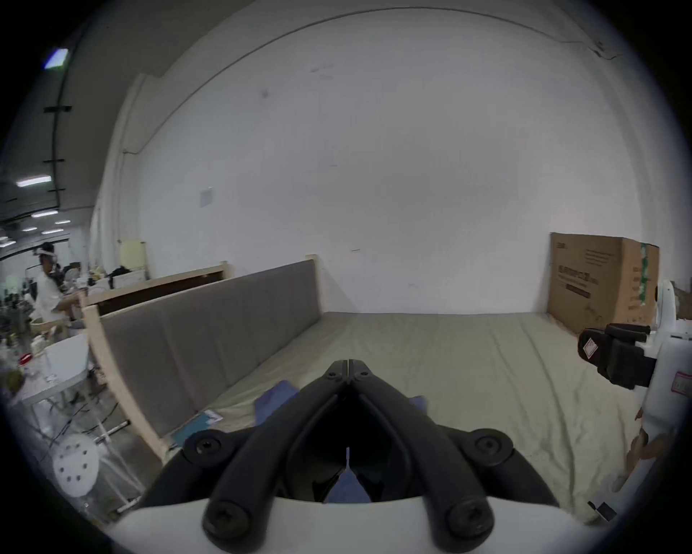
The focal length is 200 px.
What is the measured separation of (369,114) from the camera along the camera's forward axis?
101.0 centimetres

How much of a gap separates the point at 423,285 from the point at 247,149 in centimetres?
164.5

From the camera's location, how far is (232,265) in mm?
1542

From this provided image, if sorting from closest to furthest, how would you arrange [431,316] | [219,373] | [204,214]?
[219,373] < [431,316] < [204,214]

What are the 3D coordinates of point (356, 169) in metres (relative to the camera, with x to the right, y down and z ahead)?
(0.061, -0.645, 1.113)

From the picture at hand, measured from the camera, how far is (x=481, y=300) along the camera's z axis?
103.3 cm

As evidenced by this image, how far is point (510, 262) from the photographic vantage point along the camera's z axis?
941mm

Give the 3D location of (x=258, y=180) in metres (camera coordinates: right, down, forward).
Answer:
(-0.645, -0.718, 1.320)

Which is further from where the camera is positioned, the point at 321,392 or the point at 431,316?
the point at 431,316

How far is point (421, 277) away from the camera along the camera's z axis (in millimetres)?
1124

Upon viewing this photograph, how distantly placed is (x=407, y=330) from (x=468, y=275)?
48.6cm

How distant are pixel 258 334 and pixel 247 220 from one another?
102.5cm

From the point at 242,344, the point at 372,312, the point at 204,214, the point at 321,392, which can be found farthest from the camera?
the point at 204,214

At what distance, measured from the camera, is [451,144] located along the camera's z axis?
91.6cm

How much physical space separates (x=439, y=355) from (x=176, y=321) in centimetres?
88.6

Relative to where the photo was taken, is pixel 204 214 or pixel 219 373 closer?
pixel 219 373

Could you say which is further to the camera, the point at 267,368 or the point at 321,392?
the point at 267,368

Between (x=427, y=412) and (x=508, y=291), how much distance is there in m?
0.96

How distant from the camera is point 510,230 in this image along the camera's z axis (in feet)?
2.98

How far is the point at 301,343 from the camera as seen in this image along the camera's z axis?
0.90 m

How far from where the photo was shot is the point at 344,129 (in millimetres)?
1076

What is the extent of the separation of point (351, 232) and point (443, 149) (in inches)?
29.41

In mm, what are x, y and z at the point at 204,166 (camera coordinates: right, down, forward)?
(-1375, -1083, 1479)
